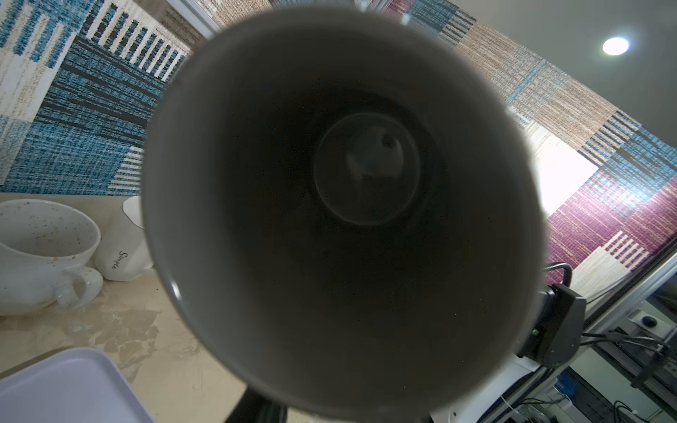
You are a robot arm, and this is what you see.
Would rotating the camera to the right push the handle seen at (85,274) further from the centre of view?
yes
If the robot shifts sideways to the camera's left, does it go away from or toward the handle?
toward
